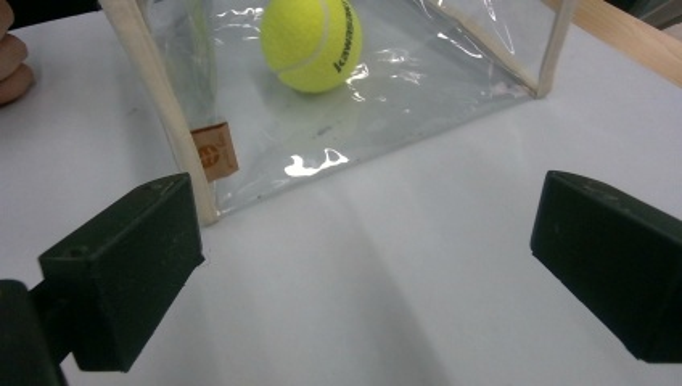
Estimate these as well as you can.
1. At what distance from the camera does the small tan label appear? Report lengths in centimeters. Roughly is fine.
17 centimeters
